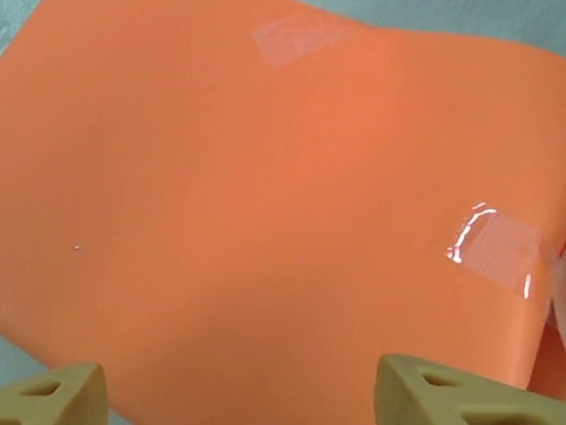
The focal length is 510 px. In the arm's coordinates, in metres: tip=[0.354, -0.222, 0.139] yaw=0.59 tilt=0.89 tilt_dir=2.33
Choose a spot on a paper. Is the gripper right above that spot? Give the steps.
Paper: at (251, 185)
Going straight down, the gripper lands at: (273, 394)
Error right in the image ≈ -0.005 m
Error up in the image ≈ 0.063 m
Image right, in the arm's axes = (cos(yaw), sin(yaw)) = (cos(0.59), sin(0.59)) = (0.831, 0.556)
Image up, in the arm's axes = (-sin(yaw), cos(yaw)) = (-0.556, 0.831)
Move = error right × image right + error up × image up = -0.005 × (0.831, 0.556) + 0.063 × (-0.556, 0.831) = (-0.039, 0.050) m
Target = tip + move = (0.354, -0.222) + (-0.039, 0.050) = (0.315, -0.172) m
Length of the move = √((-0.039)² + 0.050²) = 0.063 m
Lined up (within 0.02 m)? 0.063 ≥ 0.02, so no
